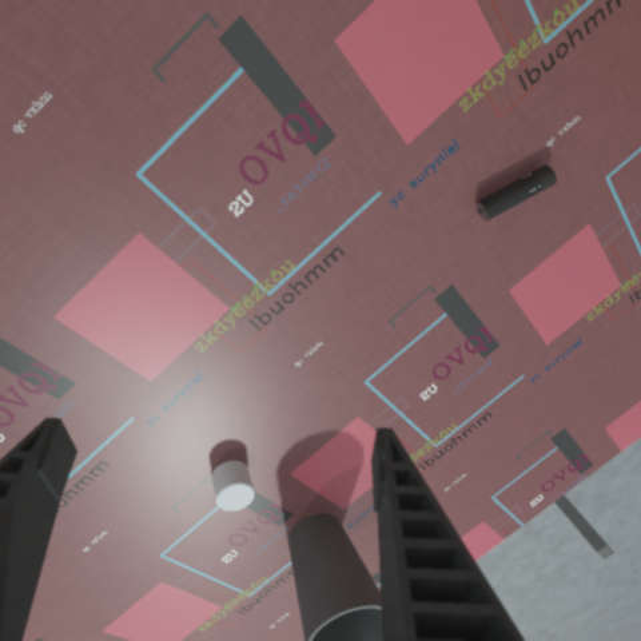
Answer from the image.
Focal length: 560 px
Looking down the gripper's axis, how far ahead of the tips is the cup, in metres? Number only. 0.08
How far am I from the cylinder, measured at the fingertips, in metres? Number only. 0.28
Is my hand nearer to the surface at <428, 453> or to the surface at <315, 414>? surface at <315, 414>
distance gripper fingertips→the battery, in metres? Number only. 0.29
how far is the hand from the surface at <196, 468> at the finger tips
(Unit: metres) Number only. 0.29
